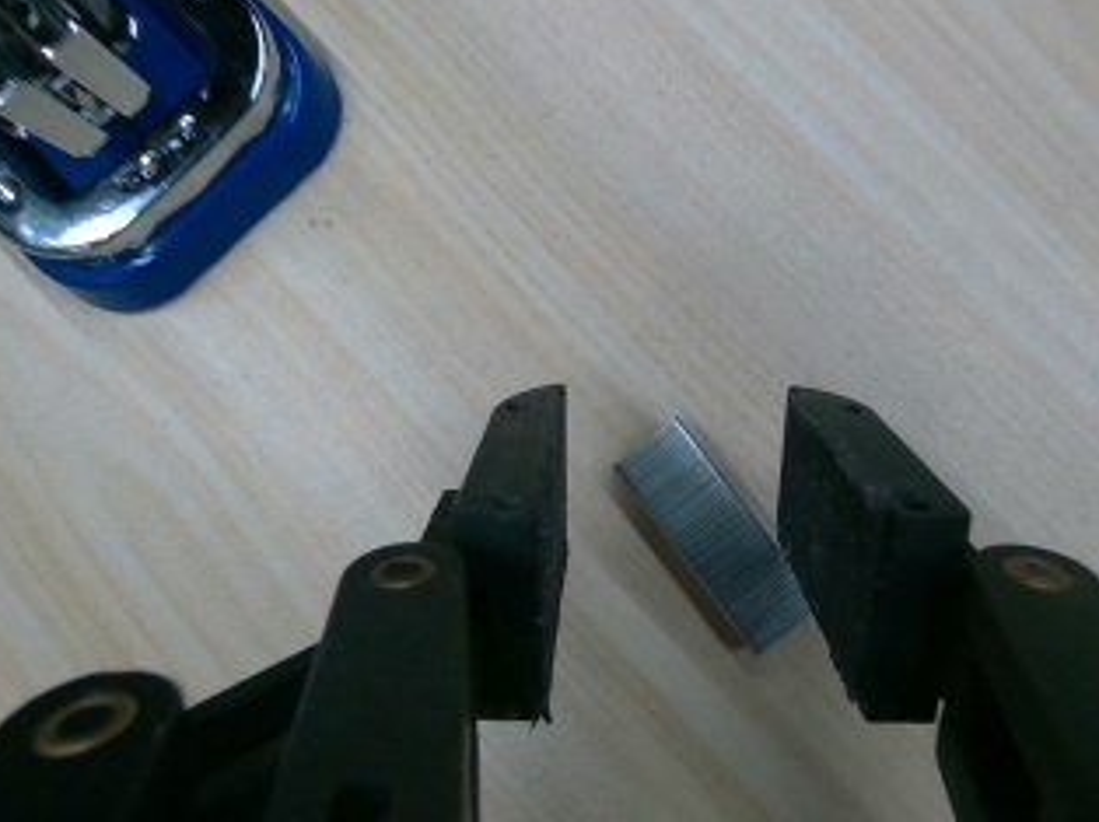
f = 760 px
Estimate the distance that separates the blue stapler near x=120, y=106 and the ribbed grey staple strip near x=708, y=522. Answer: About 4 inches.
